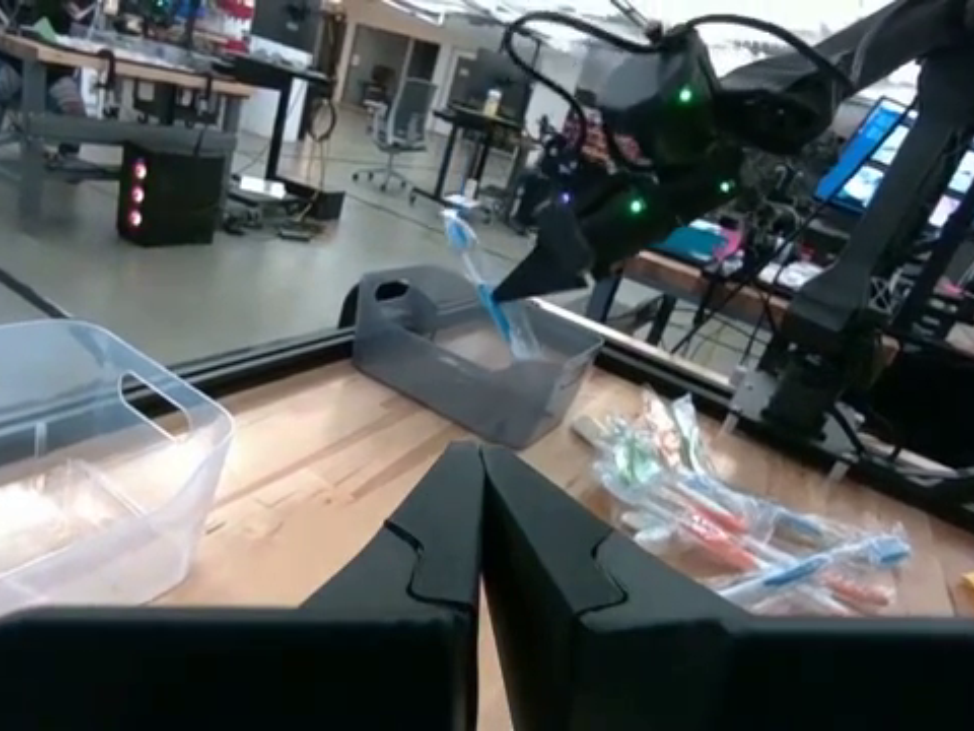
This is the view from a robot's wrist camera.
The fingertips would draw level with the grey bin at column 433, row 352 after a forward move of 41.2 centimetres.
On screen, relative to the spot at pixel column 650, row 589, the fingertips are higher.
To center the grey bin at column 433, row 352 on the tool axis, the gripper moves 0.2 centimetres to the right and 11.3 centimetres down.
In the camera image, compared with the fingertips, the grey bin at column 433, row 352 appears higher.
